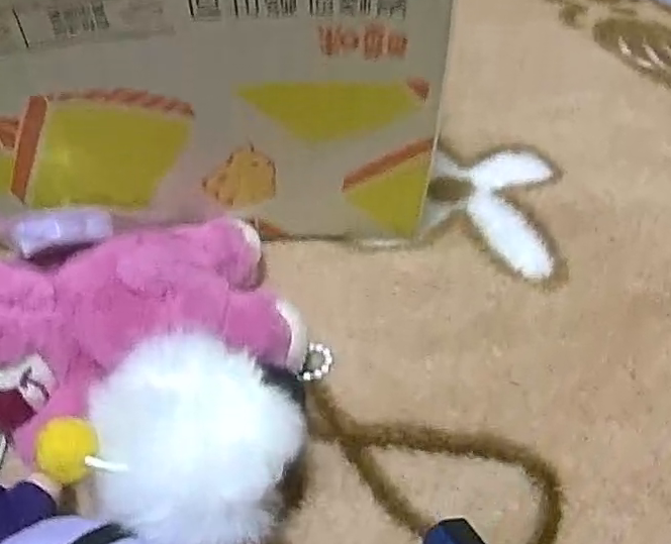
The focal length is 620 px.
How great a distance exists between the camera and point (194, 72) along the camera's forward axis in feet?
0.538

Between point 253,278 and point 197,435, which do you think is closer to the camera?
point 197,435

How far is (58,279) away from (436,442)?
0.122m

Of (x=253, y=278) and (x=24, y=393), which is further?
(x=253, y=278)

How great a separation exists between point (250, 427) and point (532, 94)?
0.227 meters

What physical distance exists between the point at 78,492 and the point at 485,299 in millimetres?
147

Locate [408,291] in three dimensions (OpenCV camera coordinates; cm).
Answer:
(2.5, 0.6, 21.4)

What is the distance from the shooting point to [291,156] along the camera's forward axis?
19.3 cm

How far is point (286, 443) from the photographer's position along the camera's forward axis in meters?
0.135

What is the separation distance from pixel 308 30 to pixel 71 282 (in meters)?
0.096

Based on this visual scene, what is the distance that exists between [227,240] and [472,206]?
9.7 cm

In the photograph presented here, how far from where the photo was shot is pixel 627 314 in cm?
21.4

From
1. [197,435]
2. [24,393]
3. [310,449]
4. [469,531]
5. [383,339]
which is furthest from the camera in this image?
[383,339]

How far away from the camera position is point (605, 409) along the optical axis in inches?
7.54

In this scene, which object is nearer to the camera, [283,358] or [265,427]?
[265,427]

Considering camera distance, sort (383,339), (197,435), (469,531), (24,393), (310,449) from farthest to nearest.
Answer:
1. (383,339)
2. (310,449)
3. (24,393)
4. (197,435)
5. (469,531)

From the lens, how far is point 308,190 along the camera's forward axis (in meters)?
0.205

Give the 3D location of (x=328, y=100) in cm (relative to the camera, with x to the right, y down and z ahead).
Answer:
(0.0, -4.9, 17.6)

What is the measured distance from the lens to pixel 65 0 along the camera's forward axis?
5.46 inches

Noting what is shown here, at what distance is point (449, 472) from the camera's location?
0.176 m

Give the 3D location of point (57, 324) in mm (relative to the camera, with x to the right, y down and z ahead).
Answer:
(-76, 14, 159)

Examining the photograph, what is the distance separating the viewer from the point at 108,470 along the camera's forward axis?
5.11 inches
